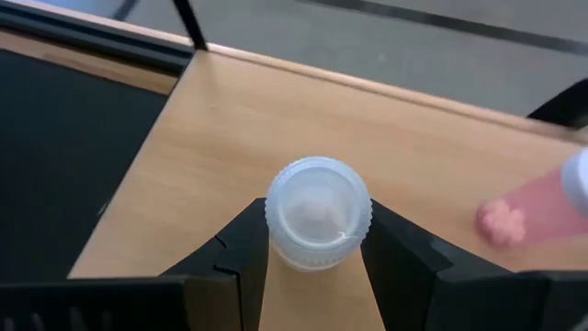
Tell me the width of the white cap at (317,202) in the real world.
0.031 m
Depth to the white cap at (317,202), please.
0.087 m
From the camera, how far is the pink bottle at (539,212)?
0.106 m
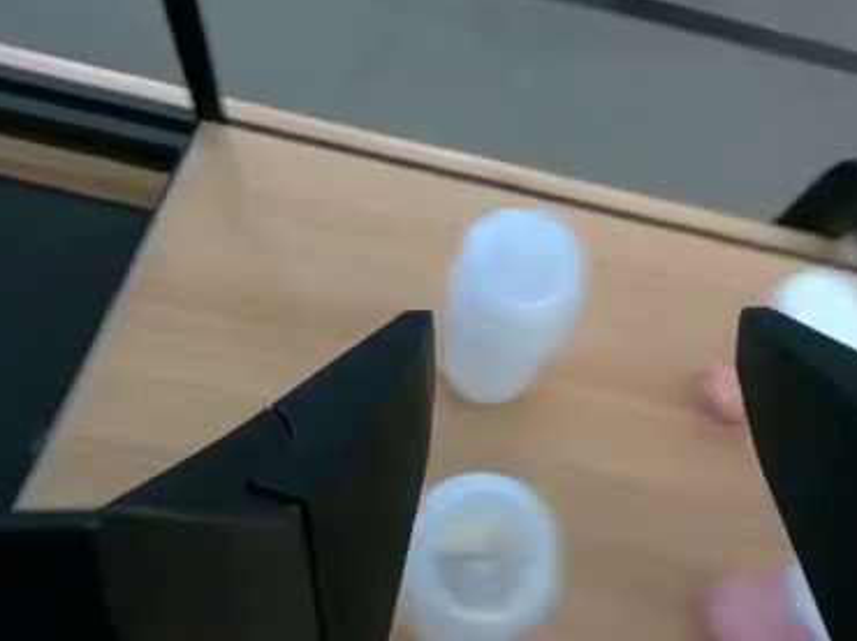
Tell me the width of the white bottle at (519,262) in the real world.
0.031 m
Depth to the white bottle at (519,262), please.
0.181 m
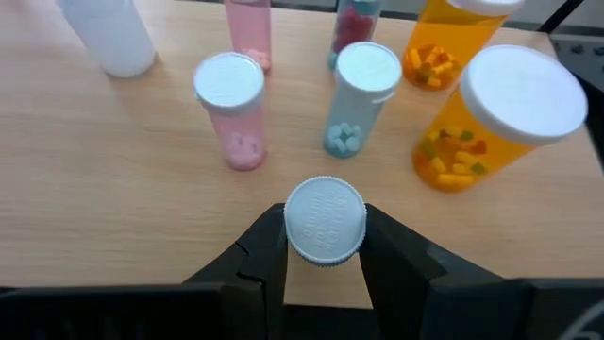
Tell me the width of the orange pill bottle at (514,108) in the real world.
0.044 m
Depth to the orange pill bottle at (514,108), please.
0.114 m
